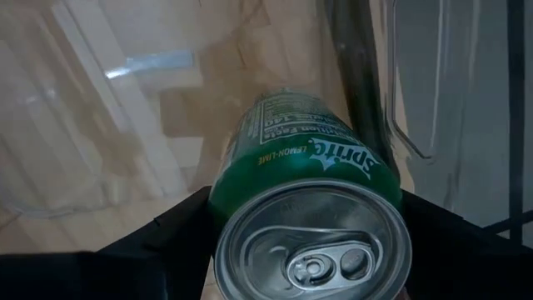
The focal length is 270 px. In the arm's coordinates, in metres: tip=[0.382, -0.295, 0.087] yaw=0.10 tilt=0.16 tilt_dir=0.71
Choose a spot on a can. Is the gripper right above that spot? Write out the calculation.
Can: at (306, 195)
Spot straight below the gripper: (295, 197)
Offset right in the picture ≈ -0.006 m, after correcting for the viewing angle (in raw pixels, the point is right of the landing spot)
Offset up in the picture ≈ 0.018 m
Picture right, in the arm's axes = (cos(yaw), sin(yaw)) = (cos(0.10), sin(0.10)) = (0.995, 0.100)
Picture up, in the arm's axes = (-sin(yaw), cos(yaw)) = (-0.100, 0.995)
Move = offset right × picture right + offset up × picture up = -0.006 × (0.995, 0.100) + 0.018 × (-0.100, 0.995) = (-0.008, 0.017) m
Target = tip + move = (0.382, -0.295) + (-0.008, 0.017) = (0.374, -0.278) m
Length of the move = √((-0.008)² + 0.017²) = 0.019 m
Lined up (within 0.02 m)? 0.019 < 0.02, so yes
